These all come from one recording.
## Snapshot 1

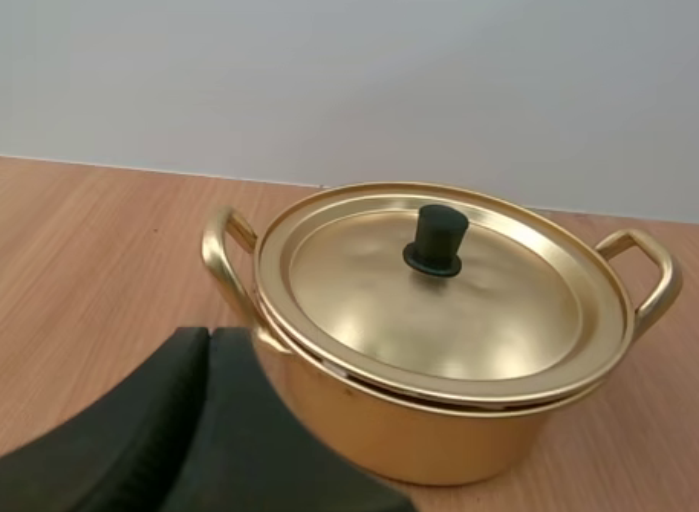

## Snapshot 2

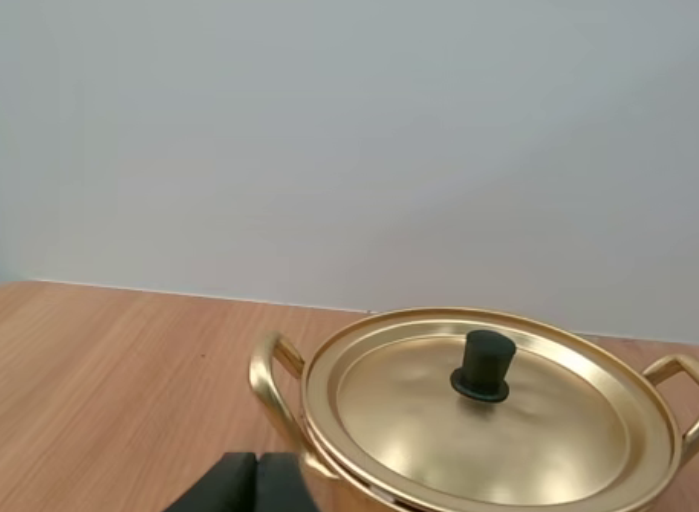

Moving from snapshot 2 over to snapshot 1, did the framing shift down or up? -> down
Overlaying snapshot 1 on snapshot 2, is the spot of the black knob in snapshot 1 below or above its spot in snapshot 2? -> above
